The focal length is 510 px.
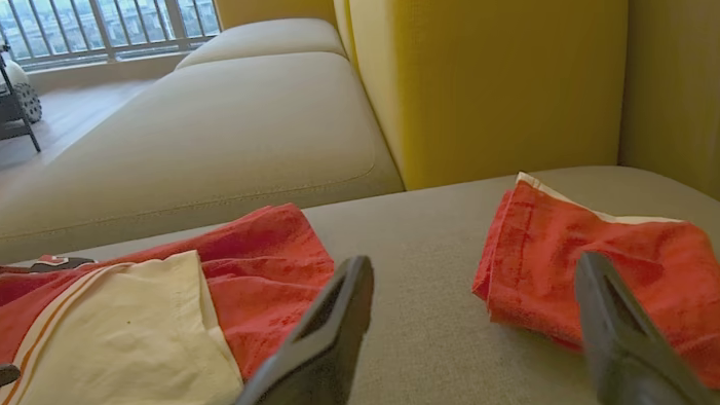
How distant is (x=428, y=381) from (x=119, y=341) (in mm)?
171

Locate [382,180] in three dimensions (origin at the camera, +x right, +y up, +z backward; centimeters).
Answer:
(3.2, 3.0, -68.8)

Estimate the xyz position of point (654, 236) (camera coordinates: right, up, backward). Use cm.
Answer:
(19.7, -2.4, -31.5)

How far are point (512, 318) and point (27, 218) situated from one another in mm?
668

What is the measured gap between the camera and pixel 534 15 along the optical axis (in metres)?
0.51

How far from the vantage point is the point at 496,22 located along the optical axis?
20.56 inches

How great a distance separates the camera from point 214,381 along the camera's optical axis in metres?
0.29

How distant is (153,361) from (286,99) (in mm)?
764

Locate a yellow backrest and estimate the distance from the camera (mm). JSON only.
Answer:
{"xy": [485, 20], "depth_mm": 523}

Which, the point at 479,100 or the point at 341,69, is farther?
the point at 341,69

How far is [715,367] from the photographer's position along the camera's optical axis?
0.789ft

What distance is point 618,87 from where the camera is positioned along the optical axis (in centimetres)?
54.1

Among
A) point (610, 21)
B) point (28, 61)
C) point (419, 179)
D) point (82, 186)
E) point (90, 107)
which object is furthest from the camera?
point (28, 61)

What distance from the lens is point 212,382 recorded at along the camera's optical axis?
29.0 centimetres

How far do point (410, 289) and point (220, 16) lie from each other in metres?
2.41

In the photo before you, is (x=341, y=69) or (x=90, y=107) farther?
(x=90, y=107)

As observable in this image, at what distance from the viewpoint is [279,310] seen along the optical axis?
330 millimetres

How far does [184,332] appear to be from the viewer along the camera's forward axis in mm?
312
